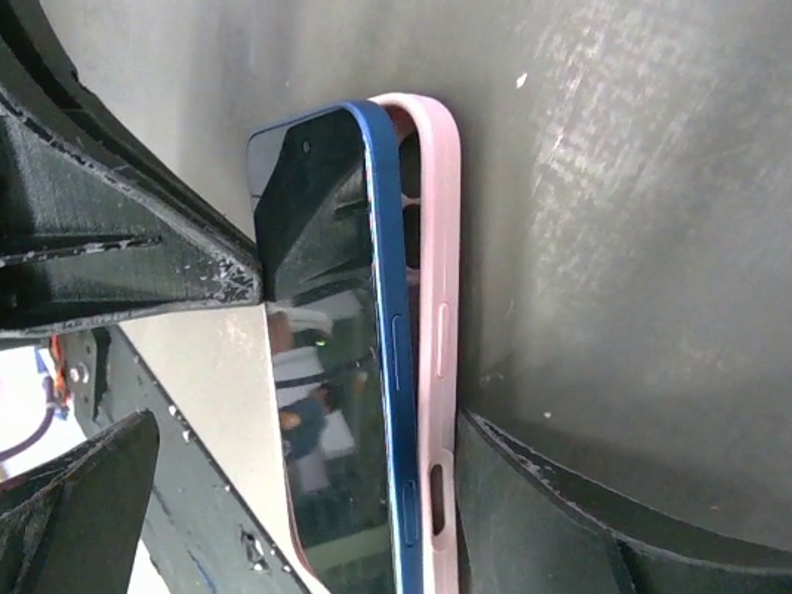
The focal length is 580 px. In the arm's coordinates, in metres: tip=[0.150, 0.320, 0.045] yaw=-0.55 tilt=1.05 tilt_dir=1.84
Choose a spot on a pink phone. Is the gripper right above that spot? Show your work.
Pink phone: at (428, 134)
Spot straight below the gripper: (327, 417)
Gap right in the picture ~ 0.023 m
Gap up in the picture ~ 0.070 m
Picture right, in the arm's axes = (cos(yaw), sin(yaw)) = (cos(-0.55), sin(-0.55)) = (0.853, -0.523)
Picture up, in the arm's axes = (-sin(yaw), cos(yaw)) = (0.523, 0.853)
Move = gap right * picture right + gap up * picture up = 0.023 * (0.853, -0.523) + 0.070 * (0.523, 0.853) = (0.056, 0.048) m
New position = tip + move = (0.150, 0.320) + (0.056, 0.048) = (0.206, 0.368) m
Distance to move = sqrt(0.056**2 + 0.048**2) = 0.074 m
Lined up (within 0.02 m)? 0.074 >= 0.02, so no
